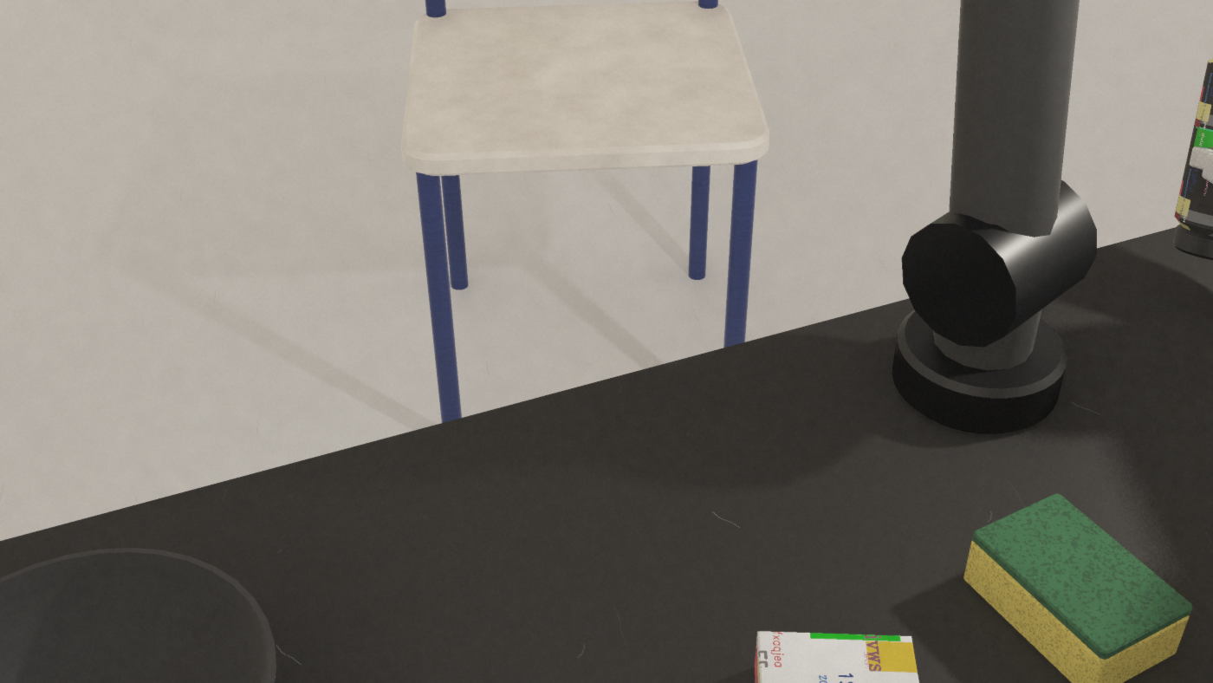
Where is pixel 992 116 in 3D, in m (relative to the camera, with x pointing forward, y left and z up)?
(0.728, -0.205, 0.119)

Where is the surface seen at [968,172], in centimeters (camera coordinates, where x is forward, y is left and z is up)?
(75.5, -19.9, 9.3)

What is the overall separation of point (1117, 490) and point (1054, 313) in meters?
0.171

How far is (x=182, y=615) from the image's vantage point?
671 mm

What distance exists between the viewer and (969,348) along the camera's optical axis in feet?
2.661

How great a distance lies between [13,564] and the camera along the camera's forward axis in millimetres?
742

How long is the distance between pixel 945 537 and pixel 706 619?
0.147 metres

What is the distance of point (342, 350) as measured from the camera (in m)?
2.054

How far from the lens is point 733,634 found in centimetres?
70.1

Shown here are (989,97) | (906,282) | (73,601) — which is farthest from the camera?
(906,282)

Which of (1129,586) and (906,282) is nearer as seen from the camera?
(1129,586)

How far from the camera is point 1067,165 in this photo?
2.478m

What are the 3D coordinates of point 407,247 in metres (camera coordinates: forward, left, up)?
(2.276, 0.330, 0.156)

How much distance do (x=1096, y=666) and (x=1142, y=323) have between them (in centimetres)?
33.0

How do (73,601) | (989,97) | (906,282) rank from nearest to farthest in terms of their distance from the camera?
(73,601), (989,97), (906,282)

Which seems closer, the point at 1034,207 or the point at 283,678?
the point at 283,678

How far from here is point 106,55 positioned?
2862mm

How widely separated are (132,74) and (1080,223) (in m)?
2.397

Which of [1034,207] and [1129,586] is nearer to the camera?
[1129,586]

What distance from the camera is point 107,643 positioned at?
0.674 m

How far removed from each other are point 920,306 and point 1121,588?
8.07 inches

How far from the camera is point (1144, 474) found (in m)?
0.794

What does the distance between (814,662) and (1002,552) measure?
0.121m
